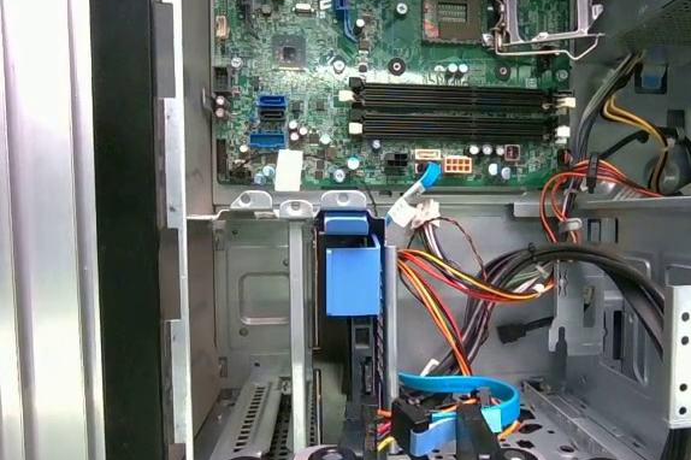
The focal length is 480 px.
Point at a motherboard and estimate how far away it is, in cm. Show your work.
Pixel: (356, 63)
Endpoints: (214, 65), (568, 65)
Span in pixels = 568 - 214 = 354 px
Physical span ≈ 24.0 cm
Depth = focal length * physical span / span in pixels = 480 * 24.0 / 354 = 32.5 cm
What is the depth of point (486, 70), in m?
0.33
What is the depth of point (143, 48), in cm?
15.3
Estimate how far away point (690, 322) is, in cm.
19.5
